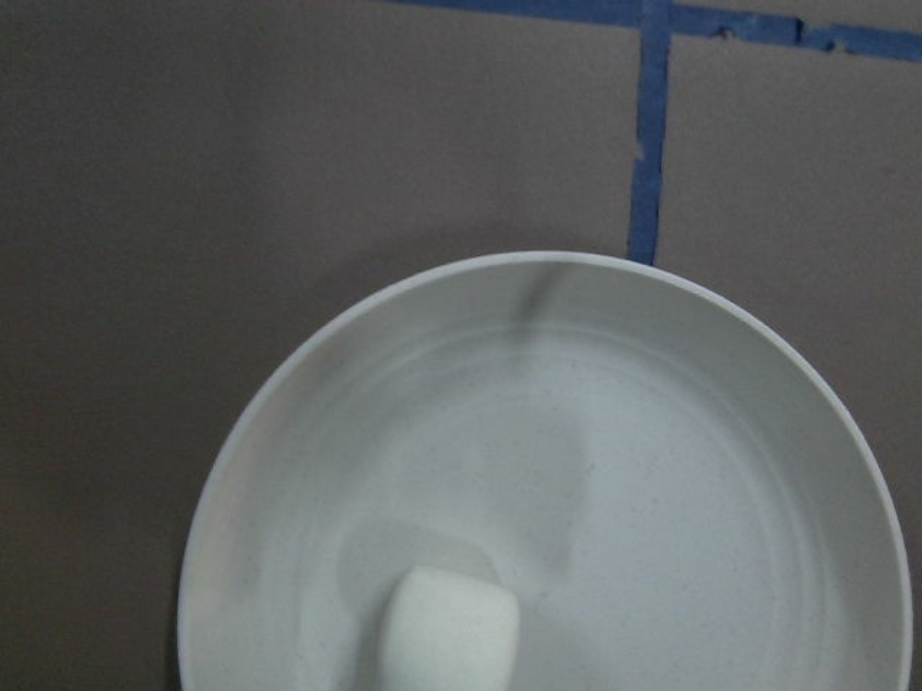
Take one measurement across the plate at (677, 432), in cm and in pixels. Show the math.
Physical size ≈ 20.2 cm
Edges: (212, 471), (879, 471)
Size in the image = 879 - 212 = 667 px
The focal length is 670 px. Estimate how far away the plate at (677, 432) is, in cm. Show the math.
Distance = focal length × physical size / size in the image = 670 × 20.2 / 667 = 20.3 cm
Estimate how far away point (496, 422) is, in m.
0.218
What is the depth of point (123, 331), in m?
0.217
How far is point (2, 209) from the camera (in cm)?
21.6
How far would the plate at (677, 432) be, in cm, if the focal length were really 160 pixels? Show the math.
Distance = focal length × physical size / size in the image = 160 × 20.2 / 667 = 4.8 cm
